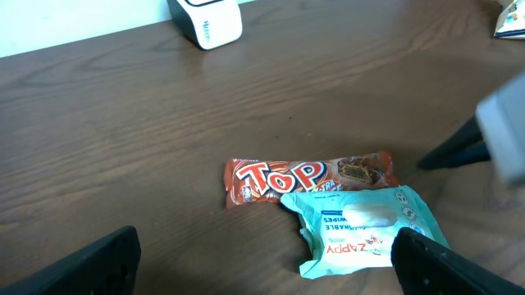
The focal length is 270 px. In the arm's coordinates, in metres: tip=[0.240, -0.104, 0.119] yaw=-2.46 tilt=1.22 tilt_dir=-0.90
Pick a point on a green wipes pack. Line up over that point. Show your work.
Green wipes pack: at (353, 220)
Spot straight below the gripper: below the picture
Offset right in the picture ≈ 0.072 m
Offset up in the picture ≈ 0.062 m
Picture right, in the arm's axes = (cos(yaw), sin(yaw)) = (cos(-2.46), sin(-2.46)) = (-0.777, -0.630)
Picture up, in the arm's axes = (-sin(yaw), cos(yaw)) = (0.630, -0.777)
Move = offset right · picture right + offset up · picture up = 0.072 · (-0.777, -0.630) + 0.062 · (0.630, -0.777) = (-0.017, -0.094) m
Target = tip + move = (0.240, -0.104) + (-0.017, -0.094) = (0.223, -0.198) m
Distance to move = √((-0.017)² + (-0.094)²) = 0.096 m
Lined up already (within 0.02 m)? 0.096 ≥ 0.02, so no
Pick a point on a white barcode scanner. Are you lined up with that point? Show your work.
White barcode scanner: at (207, 19)
Spot straight below the gripper: below the picture
Offset right in the picture ≈ -0.088 m
Offset up in the picture ≈ 0.387 m
Picture right, in the arm's axes = (cos(yaw), sin(yaw)) = (cos(-2.46), sin(-2.46)) = (-0.777, -0.630)
Picture up, in the arm's axes = (-sin(yaw), cos(yaw)) = (0.630, -0.777)
Move = offset right · picture right + offset up · picture up = -0.088 · (-0.777, -0.630) + 0.387 · (0.630, -0.777) = (0.312, -0.245) m
Target = tip + move = (0.240, -0.104) + (0.312, -0.245) = (0.552, -0.349) m
Distance to move = √(0.312² + (-0.245)²) = 0.397 m
Lined up (within 0.02 m)? 0.397 ≥ 0.02, so no
